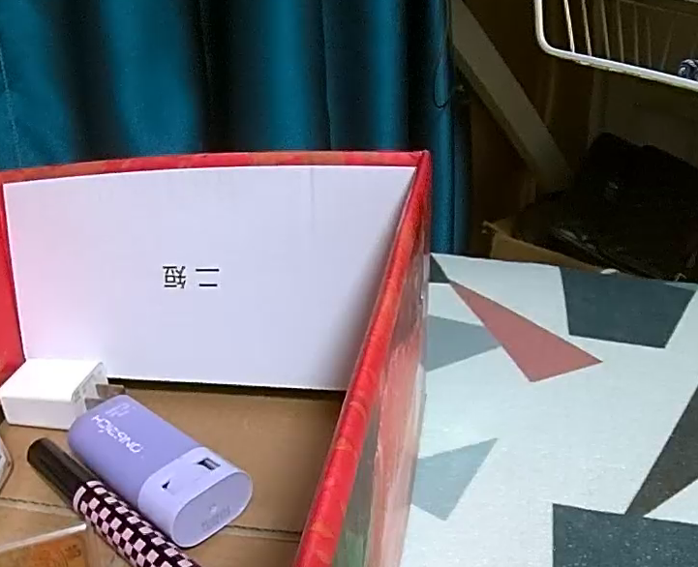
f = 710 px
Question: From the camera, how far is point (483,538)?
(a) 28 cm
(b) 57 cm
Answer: a

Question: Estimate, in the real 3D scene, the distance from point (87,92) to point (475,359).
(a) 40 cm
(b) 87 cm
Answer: a

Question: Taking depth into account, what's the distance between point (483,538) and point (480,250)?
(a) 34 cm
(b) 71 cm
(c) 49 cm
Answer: b

